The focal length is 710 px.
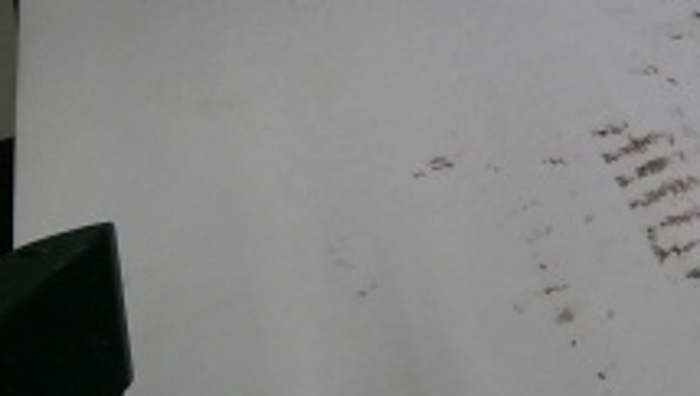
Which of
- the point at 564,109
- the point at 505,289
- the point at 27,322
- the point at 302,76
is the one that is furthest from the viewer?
the point at 302,76

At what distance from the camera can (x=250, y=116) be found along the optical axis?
0.295m

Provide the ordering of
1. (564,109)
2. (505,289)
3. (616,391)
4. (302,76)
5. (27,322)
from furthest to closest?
1. (302,76)
2. (564,109)
3. (505,289)
4. (616,391)
5. (27,322)

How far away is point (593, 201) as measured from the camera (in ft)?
0.842

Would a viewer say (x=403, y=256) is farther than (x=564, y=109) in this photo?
No

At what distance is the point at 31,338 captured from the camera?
75 mm

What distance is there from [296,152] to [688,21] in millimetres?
178

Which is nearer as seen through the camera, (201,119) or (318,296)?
(318,296)

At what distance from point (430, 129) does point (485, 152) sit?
0.96 inches

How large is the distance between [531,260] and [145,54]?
19.1 centimetres

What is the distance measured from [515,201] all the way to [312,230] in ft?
0.248

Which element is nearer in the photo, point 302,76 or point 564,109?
point 564,109

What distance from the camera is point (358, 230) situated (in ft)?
0.856

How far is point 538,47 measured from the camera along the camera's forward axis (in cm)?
29.9

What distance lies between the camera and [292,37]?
0.317 metres

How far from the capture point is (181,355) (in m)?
0.243

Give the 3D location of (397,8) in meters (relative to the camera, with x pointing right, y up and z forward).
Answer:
(0.022, 0.085, 0.321)

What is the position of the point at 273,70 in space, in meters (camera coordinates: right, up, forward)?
(-0.032, 0.055, 0.308)

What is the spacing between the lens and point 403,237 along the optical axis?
10.14 inches

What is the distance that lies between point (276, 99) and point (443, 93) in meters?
0.069

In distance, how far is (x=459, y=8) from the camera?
1.039 feet

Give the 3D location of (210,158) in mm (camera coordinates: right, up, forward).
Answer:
(-54, 15, 286)

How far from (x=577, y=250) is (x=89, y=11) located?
9.65 inches
